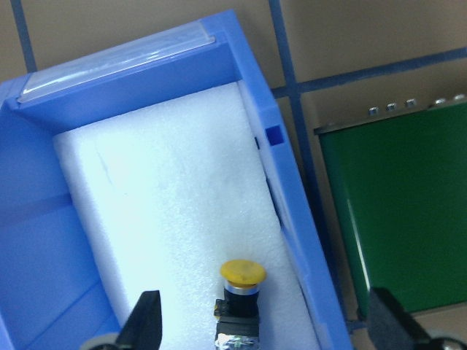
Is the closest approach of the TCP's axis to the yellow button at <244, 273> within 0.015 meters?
no

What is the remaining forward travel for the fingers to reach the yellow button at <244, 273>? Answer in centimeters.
That'd be 10.9 centimeters.

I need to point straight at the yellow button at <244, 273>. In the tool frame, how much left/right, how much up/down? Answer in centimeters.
Move 0.6 centimeters to the left and 3.3 centimeters down.

